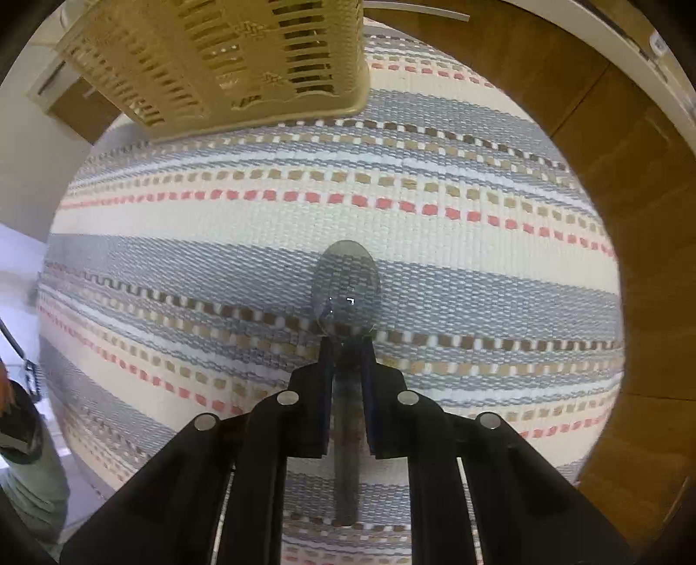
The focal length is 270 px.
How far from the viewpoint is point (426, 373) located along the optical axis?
12.6 centimetres

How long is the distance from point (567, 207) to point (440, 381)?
0.476ft

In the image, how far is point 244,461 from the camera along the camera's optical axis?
5.1 cm

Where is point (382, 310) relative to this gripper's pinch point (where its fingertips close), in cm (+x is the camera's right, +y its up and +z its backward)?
(1.7, 2.3, -0.3)

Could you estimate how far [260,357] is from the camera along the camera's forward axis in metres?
0.133

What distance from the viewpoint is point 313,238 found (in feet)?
0.457

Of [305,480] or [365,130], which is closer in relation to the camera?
[305,480]

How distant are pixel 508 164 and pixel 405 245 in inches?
3.69

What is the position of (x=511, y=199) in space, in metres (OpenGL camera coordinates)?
(0.100, 0.051, -0.135)

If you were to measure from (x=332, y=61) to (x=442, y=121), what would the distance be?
0.082m

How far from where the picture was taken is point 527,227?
132 mm

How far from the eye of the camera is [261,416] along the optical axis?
0.227ft

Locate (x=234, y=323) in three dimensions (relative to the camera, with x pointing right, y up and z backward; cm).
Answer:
(-6.1, -2.2, -13.6)

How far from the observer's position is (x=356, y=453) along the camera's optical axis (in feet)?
0.400

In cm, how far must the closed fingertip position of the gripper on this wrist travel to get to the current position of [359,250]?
5.4

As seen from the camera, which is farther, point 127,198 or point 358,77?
point 127,198

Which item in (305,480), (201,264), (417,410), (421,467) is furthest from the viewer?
(201,264)

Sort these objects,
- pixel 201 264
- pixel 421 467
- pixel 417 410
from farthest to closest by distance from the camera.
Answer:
pixel 201 264 > pixel 417 410 > pixel 421 467

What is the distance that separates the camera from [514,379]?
0.399 feet

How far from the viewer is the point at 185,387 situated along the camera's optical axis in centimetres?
13.3

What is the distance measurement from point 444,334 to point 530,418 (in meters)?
0.082

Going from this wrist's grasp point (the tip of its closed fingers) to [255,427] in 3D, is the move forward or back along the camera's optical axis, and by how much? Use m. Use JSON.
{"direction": "back", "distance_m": 0.065}

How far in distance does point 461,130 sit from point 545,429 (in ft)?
0.659

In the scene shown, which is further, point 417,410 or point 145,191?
point 145,191

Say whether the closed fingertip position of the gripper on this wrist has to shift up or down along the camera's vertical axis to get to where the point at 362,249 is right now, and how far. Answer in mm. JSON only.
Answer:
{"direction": "up", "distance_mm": 54}

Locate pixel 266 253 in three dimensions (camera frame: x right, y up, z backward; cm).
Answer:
(-4.4, 1.6, -14.0)

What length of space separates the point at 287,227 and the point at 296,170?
0.120 feet
